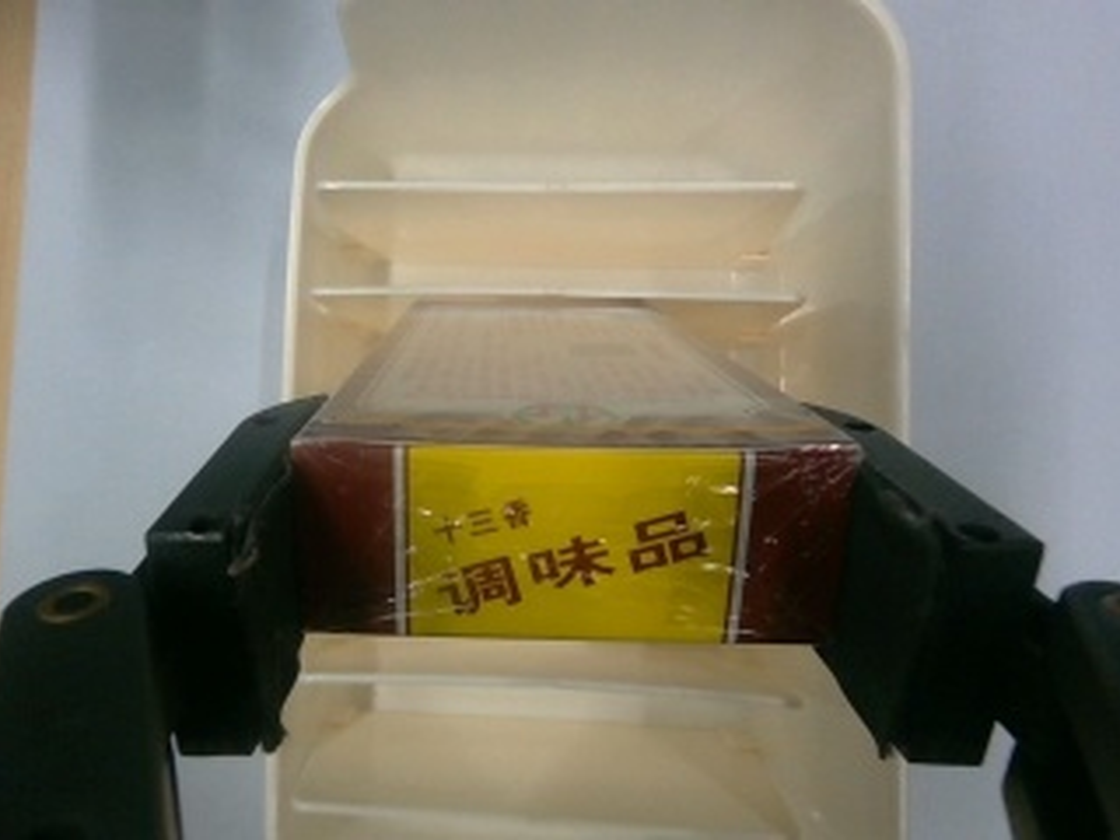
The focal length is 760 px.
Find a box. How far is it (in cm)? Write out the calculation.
Pixel: (572, 484)
Opposite edges: (295, 464), (851, 478)
Apparent span = √((851 − 295)² + (478 − 464)²) = 556 px
Actual span ≈ 5.8 cm
Distance = focal length × actual span ÷ apparent span = 760 × 5.8 ÷ 556 = 7.9 cm
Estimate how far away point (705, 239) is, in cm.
21.7
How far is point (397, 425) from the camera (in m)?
0.084
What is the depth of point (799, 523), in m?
0.080
